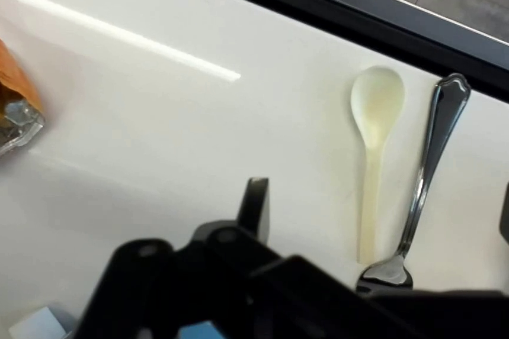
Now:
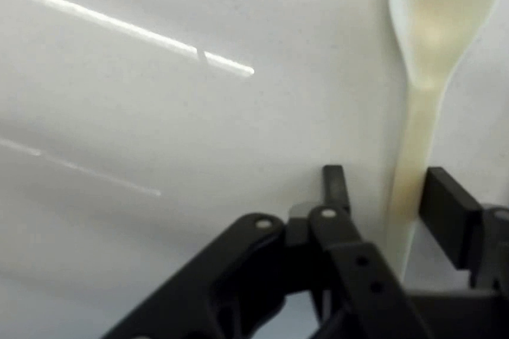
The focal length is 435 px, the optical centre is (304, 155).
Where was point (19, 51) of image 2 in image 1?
[140, 123]
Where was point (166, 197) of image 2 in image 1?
[216, 202]
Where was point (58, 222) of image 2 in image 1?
[153, 216]
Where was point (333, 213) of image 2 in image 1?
on the gripper
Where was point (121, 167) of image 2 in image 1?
[191, 186]
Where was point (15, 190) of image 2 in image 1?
[129, 198]
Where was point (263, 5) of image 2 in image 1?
[274, 103]
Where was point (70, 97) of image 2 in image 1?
[166, 148]
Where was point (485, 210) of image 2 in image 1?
on the gripper
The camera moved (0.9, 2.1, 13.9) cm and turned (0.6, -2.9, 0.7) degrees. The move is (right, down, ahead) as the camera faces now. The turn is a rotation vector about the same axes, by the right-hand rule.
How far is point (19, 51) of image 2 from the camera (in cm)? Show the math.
Match in image 1: (140, 123)
Lens distortion: small
Without the rotation = (140, 123) rotated by (-0.6, 2.9, -0.7) degrees = (164, 130)
Parallax in x = 164 - 19 = 145 px
Pixels from centre = 164 - 304 = -140 px
Depth = (focal length * move right - pixels from centre * move ahead) / parallax = (435 * 0.9 - (-140) * 13.9) / 145 = (391.5 - (-1946)) / 145 = 2337.5 / 145 = 16.1 cm
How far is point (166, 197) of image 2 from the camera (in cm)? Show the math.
Match in image 1: (216, 202)
Lens distortion: small
Without the rotation = (216, 202) rotated by (-0.6, 2.9, -0.7) degrees = (239, 207)
Parallax in x = 239 - 166 = 73 px
Pixels from centre = 239 - 304 = -65 px
Depth = (focal length * move right - pixels from centre * move ahead) / parallax = (435 * 0.9 - (-65) * 13.9) / 73 = (391.5 - (-903.5)) / 73 = 1295 / 73 = 17.7 cm
